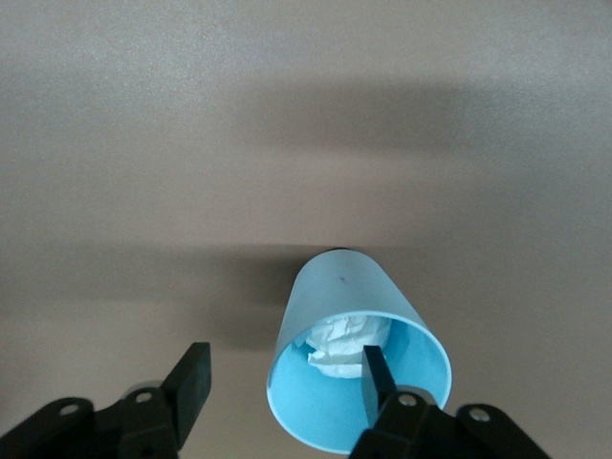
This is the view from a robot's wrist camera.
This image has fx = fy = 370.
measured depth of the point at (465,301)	9 inches
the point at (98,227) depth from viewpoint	8 inches
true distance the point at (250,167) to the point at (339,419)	5 inches
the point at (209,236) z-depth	8 inches
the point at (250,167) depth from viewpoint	8 inches
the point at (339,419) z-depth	7 inches
